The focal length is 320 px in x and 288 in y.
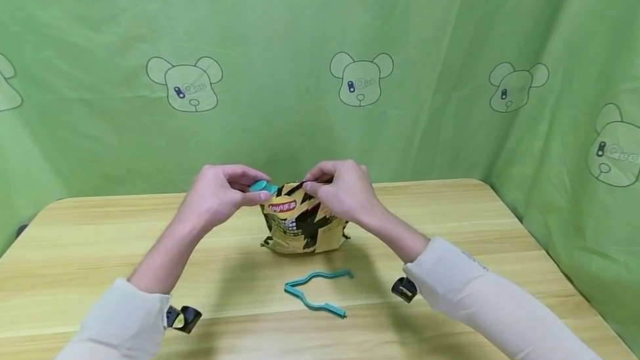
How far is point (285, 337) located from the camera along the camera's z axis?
47.7cm

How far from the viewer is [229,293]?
52.7 cm

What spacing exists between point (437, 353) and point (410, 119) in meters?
0.471

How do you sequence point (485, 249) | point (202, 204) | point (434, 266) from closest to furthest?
1. point (434, 266)
2. point (202, 204)
3. point (485, 249)

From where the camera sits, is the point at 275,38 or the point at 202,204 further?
the point at 275,38

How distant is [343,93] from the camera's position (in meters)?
0.613

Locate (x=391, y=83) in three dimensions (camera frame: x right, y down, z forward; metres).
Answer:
(0.141, -0.210, 0.613)

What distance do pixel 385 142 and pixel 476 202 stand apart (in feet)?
0.852

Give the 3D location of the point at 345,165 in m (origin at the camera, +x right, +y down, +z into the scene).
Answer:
(0.034, -0.021, 0.416)

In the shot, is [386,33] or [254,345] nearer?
[254,345]

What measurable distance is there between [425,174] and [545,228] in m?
0.276

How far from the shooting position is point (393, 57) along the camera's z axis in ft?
1.895

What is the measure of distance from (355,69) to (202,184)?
1.207ft

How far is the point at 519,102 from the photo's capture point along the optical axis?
65.9 centimetres

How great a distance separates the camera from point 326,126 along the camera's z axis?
2.165ft

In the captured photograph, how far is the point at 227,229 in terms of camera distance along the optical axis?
2.160ft

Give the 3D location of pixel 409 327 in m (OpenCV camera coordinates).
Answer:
(0.136, 0.251, 0.491)

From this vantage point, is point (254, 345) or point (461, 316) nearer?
point (461, 316)

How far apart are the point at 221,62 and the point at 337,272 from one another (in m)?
0.454

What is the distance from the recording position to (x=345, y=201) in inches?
15.07

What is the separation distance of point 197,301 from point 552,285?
0.606 metres

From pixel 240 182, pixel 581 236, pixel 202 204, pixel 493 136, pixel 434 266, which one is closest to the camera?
pixel 434 266

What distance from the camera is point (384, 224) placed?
363 millimetres
